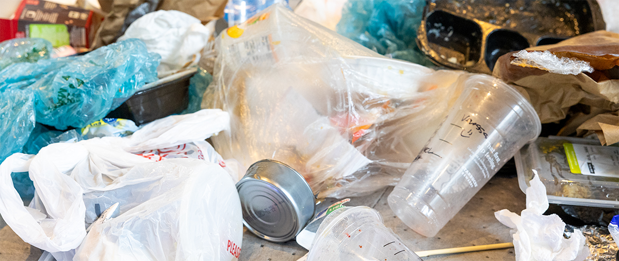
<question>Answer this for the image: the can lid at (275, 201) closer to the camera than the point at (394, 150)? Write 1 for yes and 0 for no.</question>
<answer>1</answer>
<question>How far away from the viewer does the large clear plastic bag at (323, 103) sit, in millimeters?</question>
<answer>489 mm from the camera.</answer>
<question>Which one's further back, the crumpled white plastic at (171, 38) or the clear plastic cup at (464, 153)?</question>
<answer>The crumpled white plastic, by depth.</answer>
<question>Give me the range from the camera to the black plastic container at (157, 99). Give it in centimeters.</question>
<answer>Close to 53.7 cm.</answer>
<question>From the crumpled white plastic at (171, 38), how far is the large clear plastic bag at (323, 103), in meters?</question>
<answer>Approximately 0.275 m.</answer>
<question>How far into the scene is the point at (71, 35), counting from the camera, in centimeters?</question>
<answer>Roughly 73.8 cm from the viewpoint.</answer>
